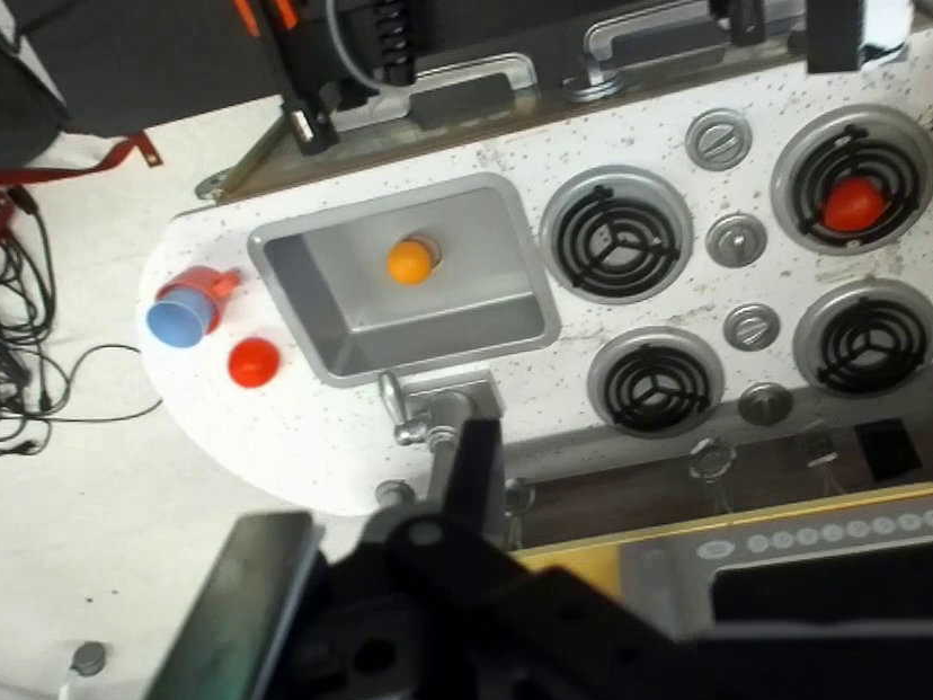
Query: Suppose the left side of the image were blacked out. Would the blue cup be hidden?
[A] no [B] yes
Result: B
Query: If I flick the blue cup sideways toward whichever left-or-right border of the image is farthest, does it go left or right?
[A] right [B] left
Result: A
